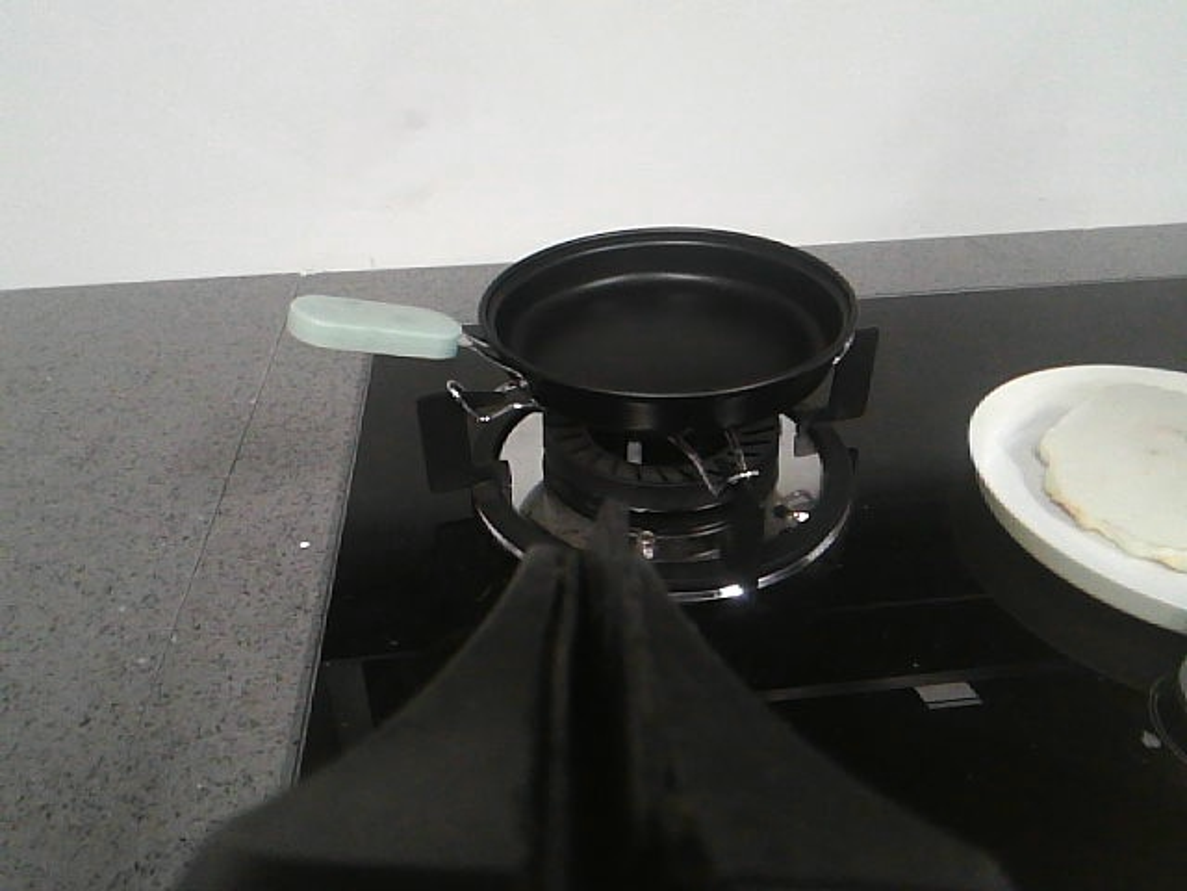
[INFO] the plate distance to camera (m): 0.436
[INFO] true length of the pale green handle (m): 0.064
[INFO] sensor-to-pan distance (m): 0.435
